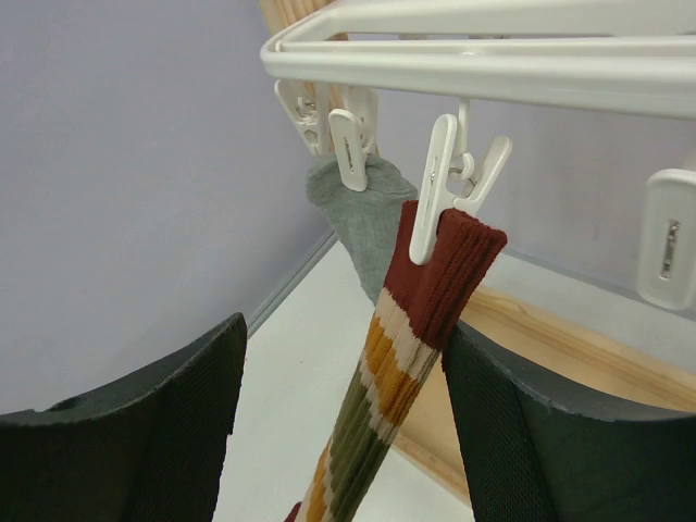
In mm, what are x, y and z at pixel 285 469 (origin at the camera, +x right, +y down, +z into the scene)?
(-78, 266, 542)

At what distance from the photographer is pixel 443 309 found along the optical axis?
0.13m

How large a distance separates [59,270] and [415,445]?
467 millimetres

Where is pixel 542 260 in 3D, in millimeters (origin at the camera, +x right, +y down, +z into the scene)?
(293, -2, 632)

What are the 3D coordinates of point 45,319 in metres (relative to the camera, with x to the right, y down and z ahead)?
(-0.367, 0.070, 0.513)

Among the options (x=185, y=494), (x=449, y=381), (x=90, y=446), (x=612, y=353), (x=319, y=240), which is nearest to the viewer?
(x=90, y=446)

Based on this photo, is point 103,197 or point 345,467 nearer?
point 345,467

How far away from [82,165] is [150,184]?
84 millimetres

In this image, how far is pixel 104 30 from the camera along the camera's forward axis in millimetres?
459

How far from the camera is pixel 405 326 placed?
141mm

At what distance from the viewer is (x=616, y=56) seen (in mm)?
105

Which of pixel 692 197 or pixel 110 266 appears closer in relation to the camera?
pixel 692 197

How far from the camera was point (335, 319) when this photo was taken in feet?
2.19

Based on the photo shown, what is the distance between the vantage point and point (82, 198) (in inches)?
19.63

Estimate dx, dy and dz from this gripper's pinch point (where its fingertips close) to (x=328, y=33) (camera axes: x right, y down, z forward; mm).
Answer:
(-6, -127, 48)

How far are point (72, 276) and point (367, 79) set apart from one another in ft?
1.69

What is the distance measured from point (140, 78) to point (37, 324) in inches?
12.64

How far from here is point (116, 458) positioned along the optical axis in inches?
2.53

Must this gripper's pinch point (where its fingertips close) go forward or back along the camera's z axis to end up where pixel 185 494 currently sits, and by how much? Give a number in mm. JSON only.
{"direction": "back", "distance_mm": 58}

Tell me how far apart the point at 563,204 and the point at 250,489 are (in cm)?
54.3

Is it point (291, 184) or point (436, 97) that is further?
point (291, 184)

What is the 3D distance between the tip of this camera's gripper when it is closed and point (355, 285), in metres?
0.55

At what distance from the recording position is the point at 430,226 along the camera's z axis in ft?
0.47

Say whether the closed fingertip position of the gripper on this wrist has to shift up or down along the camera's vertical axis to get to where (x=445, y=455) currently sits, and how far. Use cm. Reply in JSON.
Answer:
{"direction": "down", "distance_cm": 20.6}

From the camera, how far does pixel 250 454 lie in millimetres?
567

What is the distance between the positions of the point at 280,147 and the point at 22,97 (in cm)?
34.7

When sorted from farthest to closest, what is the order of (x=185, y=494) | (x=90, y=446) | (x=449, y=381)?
(x=449, y=381) → (x=185, y=494) → (x=90, y=446)
